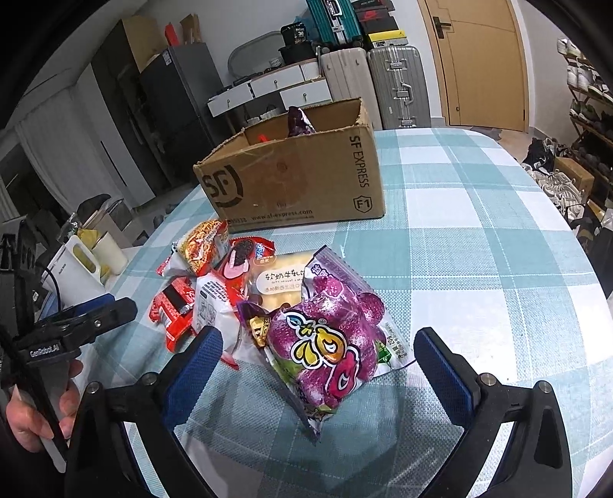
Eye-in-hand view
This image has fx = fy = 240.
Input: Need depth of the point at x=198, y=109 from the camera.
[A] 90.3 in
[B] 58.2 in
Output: [B] 58.2 in
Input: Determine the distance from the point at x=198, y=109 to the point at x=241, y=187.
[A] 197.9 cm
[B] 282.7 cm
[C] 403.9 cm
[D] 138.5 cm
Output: [A] 197.9 cm
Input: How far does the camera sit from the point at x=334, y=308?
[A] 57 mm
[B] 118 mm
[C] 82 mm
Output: [B] 118 mm
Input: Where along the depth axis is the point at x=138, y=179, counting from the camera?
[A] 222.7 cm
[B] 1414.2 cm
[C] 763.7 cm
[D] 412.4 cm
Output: [A] 222.7 cm
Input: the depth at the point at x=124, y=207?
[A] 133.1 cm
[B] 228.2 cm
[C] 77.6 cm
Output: [A] 133.1 cm
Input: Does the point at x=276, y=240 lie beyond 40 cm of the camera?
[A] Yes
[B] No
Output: [B] No
